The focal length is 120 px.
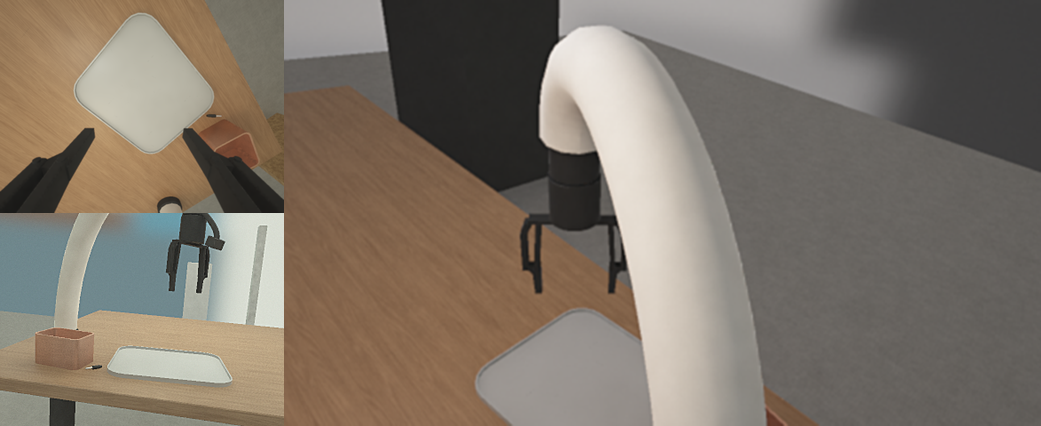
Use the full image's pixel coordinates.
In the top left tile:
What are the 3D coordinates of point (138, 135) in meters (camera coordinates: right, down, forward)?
(-0.010, 0.083, 0.343)

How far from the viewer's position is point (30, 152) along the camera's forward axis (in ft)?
1.111

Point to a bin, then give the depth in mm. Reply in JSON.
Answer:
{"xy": [235, 147], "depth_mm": 384}

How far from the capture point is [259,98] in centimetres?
117.6

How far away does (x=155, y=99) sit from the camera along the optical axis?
1.025ft

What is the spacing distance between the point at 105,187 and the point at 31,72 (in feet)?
1.285

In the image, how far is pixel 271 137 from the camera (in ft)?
1.264

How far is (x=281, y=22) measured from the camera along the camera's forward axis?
96.9 cm

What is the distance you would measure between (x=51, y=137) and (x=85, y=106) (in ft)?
0.447

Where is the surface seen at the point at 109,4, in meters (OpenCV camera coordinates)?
(-0.065, -0.206, 0.243)

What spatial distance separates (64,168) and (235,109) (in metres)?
0.414

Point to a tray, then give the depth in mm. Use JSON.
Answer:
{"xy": [143, 86], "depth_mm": 299}

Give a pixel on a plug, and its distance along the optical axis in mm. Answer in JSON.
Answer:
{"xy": [213, 116], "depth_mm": 334}

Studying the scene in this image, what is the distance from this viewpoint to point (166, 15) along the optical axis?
0.843 feet

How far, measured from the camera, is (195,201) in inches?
18.03

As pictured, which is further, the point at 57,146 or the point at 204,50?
the point at 57,146

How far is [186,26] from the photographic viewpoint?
26.7 centimetres

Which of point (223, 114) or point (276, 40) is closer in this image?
point (223, 114)

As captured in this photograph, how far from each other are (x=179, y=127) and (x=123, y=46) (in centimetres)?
25.5

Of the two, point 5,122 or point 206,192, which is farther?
point 206,192
